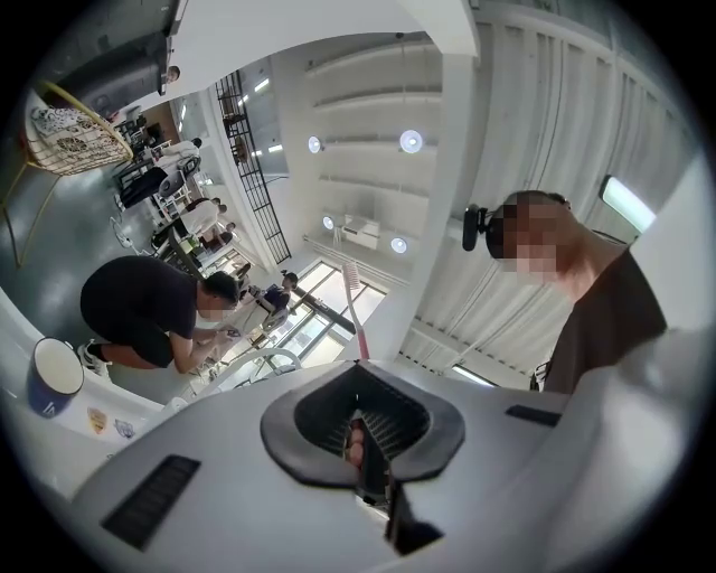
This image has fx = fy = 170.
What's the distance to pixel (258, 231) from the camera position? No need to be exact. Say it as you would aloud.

five hundred thirty-five centimetres

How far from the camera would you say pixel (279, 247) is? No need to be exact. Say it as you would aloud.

six hundred fifty-seven centimetres

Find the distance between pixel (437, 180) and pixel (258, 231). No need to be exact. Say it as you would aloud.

five hundred ninety centimetres

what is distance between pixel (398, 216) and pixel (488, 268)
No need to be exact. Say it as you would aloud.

four hundred thirty-four centimetres

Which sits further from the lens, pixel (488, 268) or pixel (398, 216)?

pixel (398, 216)

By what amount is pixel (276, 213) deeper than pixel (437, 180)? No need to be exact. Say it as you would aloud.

four hundred seventy centimetres

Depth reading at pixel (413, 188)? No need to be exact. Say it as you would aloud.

four hundred fifty-four centimetres

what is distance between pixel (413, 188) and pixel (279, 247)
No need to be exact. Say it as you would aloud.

five hundred forty-five centimetres

